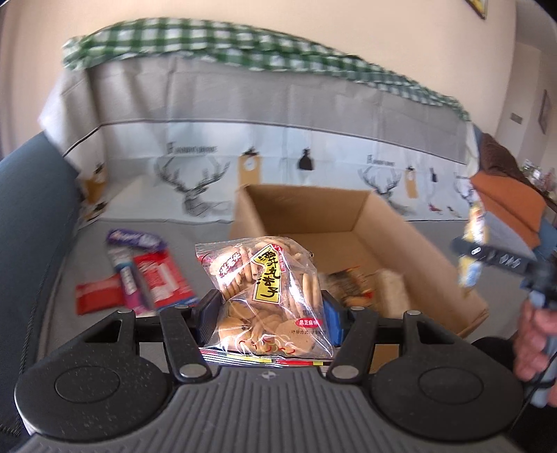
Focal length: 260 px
Query: Okay, how far behind the surface at (121, 183) does the surface at (477, 143) sit? Reply in plain English.
Result: 49.9 cm, approximately.
Query: How far does the surface at (185, 210) lie from the point of view of this shot? Reply in plain English.
Result: 54.8 cm or so.
Query: Give the depth of the surface at (144, 327) relative to the camera. Reply in plain English.
Result: Estimated at 8.3 cm.
Query: the depth at the surface at (296, 152)? Reply in plain English.
Result: The depth is 71.1 cm.
Query: Report the depth value at the surface at (178, 114). Reply in plain English.
Result: It's about 56.2 cm away.
